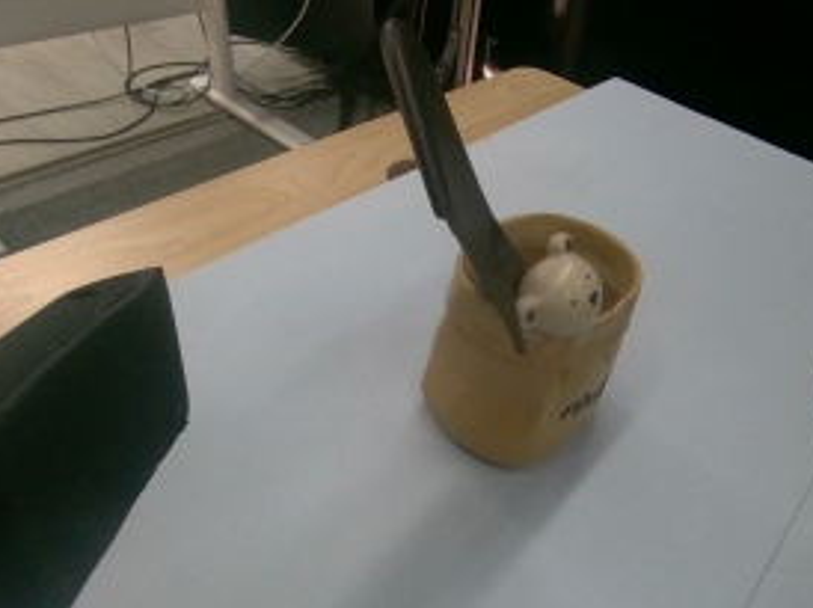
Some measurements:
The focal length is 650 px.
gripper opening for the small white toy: 26 mm
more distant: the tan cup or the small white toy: the tan cup
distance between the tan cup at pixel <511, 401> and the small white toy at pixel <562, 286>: 59 mm
